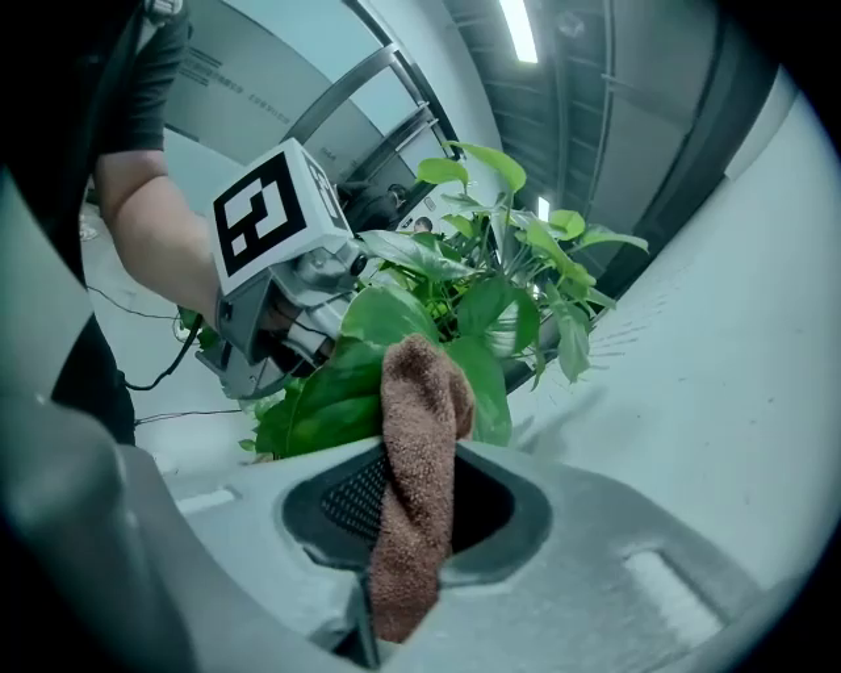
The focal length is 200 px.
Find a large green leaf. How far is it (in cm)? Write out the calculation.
Location: (398, 249)
Endpoints: (362, 233), (464, 275)
Apparent size = sqrt((464 - 362)**2 + (275 - 233)**2) = 110 px
Real size ~ 14.2 cm
Distance from the camera = focal length * real size / apparent size = 200 * 14.2 / 110 = 25.8 cm
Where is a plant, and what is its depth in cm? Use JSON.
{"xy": [480, 300], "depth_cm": 26.0}
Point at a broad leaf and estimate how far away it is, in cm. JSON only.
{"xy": [436, 171], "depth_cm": 34.2}
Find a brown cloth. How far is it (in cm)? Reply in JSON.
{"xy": [427, 396], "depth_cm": 9.4}
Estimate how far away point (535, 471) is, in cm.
6.1
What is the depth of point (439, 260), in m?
0.26
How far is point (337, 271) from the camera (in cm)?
12.1
